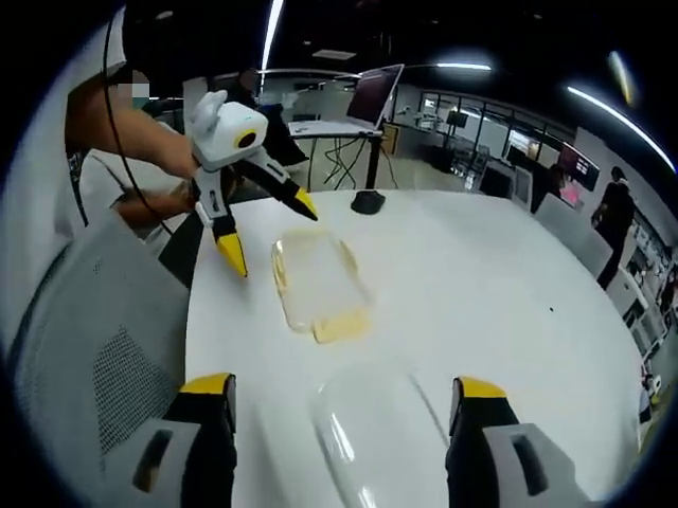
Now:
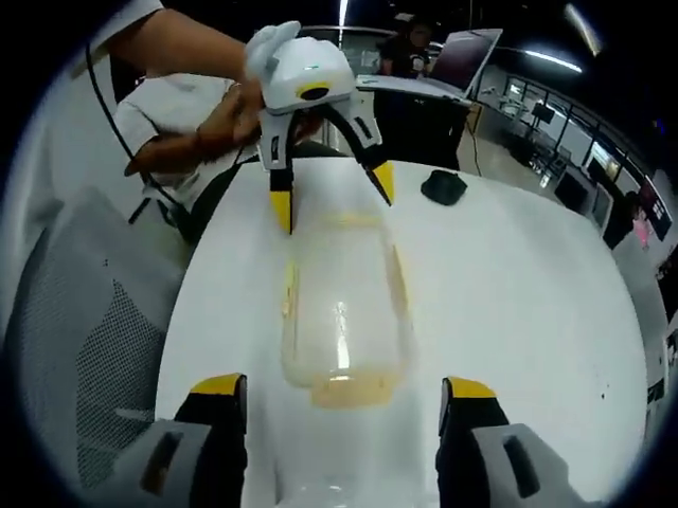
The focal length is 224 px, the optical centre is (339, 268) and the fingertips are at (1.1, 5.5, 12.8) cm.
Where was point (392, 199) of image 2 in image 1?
[317, 217]
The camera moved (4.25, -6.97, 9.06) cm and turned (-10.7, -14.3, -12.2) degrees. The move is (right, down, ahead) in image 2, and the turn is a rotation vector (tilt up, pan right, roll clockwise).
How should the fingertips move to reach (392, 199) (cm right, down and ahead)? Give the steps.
Same point in image 1: (317, 217)
Lens distortion: too large to triangulate
Estimated depth: about 22.3 cm
Right of the camera: about 5.6 cm
Down from the camera: about -7.3 cm
Offset = (right, down, depth) - fingertips = (5.6, -7.3, 22.3) - (1.1, 5.5, 12.8) = (4.5, -12.8, 9.5) cm
Between the fingers? no
